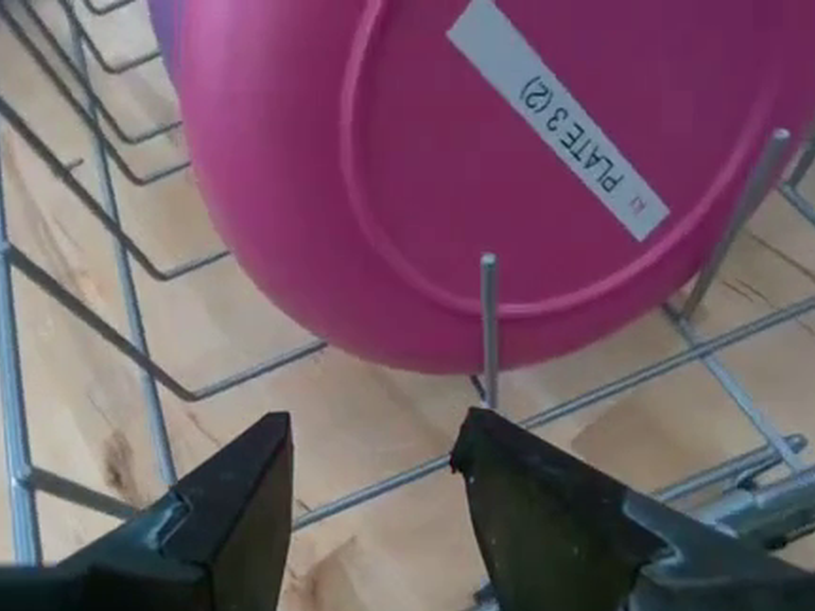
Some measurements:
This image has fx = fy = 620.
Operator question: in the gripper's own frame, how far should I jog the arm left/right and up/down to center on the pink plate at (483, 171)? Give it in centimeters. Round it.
Move 3 cm to the right and 4 cm up.
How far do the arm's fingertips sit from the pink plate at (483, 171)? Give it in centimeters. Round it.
Around 8 cm to the pink plate at (483, 171).
